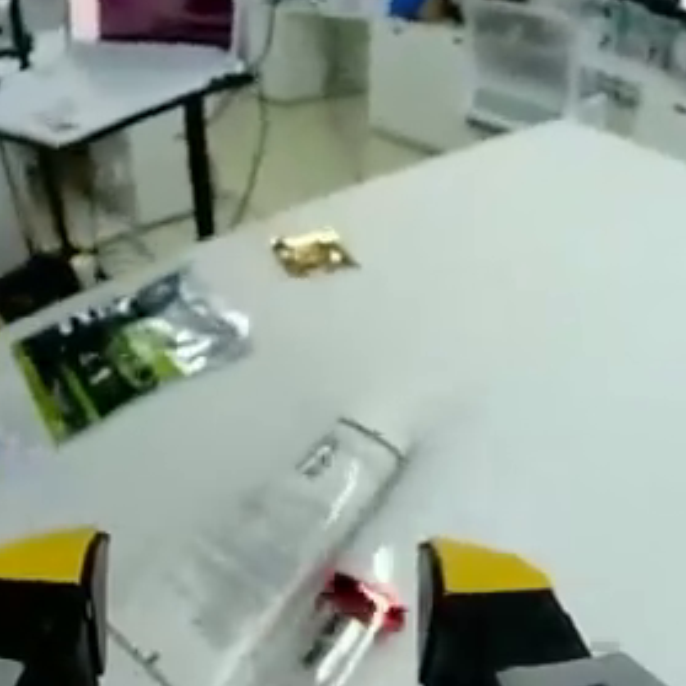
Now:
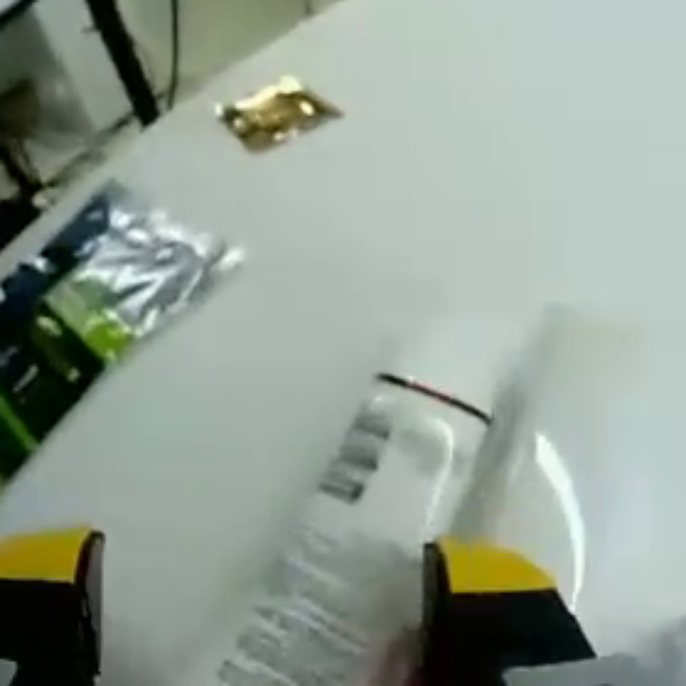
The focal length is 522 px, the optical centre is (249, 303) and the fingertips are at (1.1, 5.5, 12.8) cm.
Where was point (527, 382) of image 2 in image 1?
[430, 442]
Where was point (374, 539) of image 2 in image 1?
[317, 503]
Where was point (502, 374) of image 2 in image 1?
[417, 434]
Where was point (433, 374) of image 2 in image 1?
[373, 425]
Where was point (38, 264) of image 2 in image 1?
[120, 306]
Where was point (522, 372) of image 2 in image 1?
[431, 434]
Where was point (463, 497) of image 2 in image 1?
[374, 494]
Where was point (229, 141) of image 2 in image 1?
[274, 264]
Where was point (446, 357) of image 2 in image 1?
[383, 417]
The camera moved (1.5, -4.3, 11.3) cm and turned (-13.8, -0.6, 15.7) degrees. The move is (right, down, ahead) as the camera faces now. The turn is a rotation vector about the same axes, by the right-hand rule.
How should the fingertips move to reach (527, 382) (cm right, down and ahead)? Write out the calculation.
Match in image 1: (430, 442)
Lens distortion: large, but it mostly cancels out here
Corrected for the turn = (430, 442) rotated by (13.8, 0.6, -15.7) degrees = (445, 262)
Shift in y = 262 - 382 = -120 px
Pixels from centre = 262 - 303 = -41 px
Depth = (focal length * move down - pixels from centre * move ahead) / shift = (522 * (-4.3) - (-41) * 11.3) / (-120) = (-2244.6 - (-463.3)) / (-120) = -1781.3 / (-120) = 14.8 cm
Right of the camera ≈ 8.8 cm
Down from the camera ≈ 2.5 cm
Offset = (right, down, depth) - fingertips = (8.8, 2.5, 14.8) - (1.1, 5.5, 12.8) = (7.7, -3.0, 2.0) cm
Is that point where the fingertips would close? no
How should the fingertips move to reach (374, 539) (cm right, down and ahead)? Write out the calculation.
Match in image 1: (317, 503)
Lens distortion: large, but it mostly cancels out here
Corrected for the turn = (317, 503) rotated by (13.8, 0.6, -15.7) degrees = (351, 346)
Shift in y = 346 - 539 = -193 px
Pixels from centre = 346 - 303 = 43 px
Depth = (focal length * move down - pixels from centre * move ahead) / shift = (522 * (-4.3) - 43 * 11.3) / (-193) = (-2244.6 - 485.9) / (-193) = -2730.5 / (-193) = 14.1 cm
Right of the camera ≈ 3.7 cm
Down from the camera ≈ 7.0 cm
Offset = (right, down, depth) - fingertips = (3.7, 7.0, 14.1) - (1.1, 5.5, 12.8) = (2.6, 1.5, 1.3) cm
Is that point where the fingertips would close? maybe
